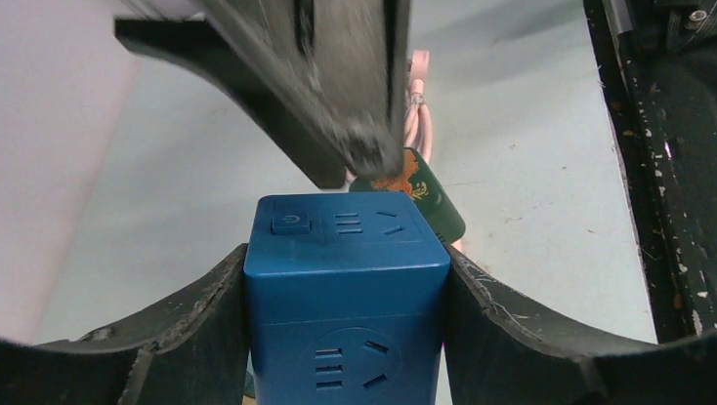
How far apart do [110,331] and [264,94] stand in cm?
13.2

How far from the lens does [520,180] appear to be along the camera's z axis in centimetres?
33.2

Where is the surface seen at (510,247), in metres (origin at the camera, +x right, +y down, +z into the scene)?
(0.114, 0.034, 0.314)

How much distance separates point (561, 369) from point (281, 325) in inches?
2.92

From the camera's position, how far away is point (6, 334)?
545 mm

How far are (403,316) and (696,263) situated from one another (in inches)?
9.31

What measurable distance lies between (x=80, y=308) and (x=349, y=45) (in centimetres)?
60.0

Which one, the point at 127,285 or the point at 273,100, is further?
the point at 127,285

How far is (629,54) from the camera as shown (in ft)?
1.079

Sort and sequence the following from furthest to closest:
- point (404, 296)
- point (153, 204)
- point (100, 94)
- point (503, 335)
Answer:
point (100, 94) → point (153, 204) → point (404, 296) → point (503, 335)

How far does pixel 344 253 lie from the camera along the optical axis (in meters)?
0.120

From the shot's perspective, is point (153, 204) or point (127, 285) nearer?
point (127, 285)

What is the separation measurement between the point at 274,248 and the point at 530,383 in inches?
3.03

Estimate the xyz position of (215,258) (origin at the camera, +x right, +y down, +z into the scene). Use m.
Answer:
(-0.157, 0.061, 0.461)

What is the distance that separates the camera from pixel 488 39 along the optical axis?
40.6 cm

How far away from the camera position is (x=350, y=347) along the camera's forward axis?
11.8 centimetres

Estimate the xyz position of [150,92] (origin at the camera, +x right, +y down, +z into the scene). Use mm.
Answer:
(-353, -188, 709)

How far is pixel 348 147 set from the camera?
0.098 meters

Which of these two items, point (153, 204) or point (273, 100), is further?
point (153, 204)

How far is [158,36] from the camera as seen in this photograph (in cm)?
18.2

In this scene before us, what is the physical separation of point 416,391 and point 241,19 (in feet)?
0.371

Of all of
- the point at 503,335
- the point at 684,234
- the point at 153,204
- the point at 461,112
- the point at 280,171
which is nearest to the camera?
the point at 503,335

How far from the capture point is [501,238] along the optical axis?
320mm
